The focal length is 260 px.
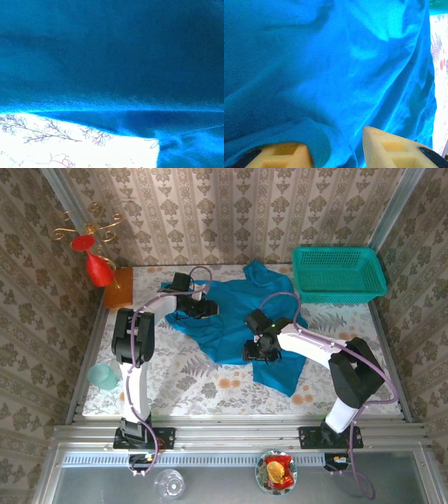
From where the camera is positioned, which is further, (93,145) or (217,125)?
(93,145)

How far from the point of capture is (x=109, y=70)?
0.404 ft

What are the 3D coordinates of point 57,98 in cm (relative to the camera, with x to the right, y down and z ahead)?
(-2.5, 0.7, 12.6)

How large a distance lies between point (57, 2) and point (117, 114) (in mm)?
63

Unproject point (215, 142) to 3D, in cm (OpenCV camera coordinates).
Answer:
(4.9, 2.8, 11.9)

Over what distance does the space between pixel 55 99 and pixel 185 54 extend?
0.210 ft

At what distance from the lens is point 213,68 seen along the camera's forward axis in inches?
4.30

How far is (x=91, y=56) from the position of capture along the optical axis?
0.127 meters

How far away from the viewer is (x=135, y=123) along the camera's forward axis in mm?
131

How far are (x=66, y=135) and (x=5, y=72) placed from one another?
0.161 ft

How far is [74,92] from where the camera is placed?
124 millimetres

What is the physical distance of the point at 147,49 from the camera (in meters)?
0.119

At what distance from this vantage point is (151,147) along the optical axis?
140 millimetres

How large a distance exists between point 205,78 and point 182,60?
0.013 metres

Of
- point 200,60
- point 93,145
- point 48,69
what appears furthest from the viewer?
point 93,145

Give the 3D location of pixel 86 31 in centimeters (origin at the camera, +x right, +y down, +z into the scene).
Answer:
(-1.2, -2.5, 12.9)

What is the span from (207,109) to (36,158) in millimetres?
112

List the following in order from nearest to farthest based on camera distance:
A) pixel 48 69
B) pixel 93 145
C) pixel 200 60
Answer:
pixel 200 60
pixel 48 69
pixel 93 145

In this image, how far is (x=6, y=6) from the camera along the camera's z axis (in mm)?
138

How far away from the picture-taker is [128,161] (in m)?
0.148

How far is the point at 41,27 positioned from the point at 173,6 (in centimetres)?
6.7

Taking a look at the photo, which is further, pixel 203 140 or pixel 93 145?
pixel 93 145

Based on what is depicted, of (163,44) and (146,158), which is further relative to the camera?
(146,158)
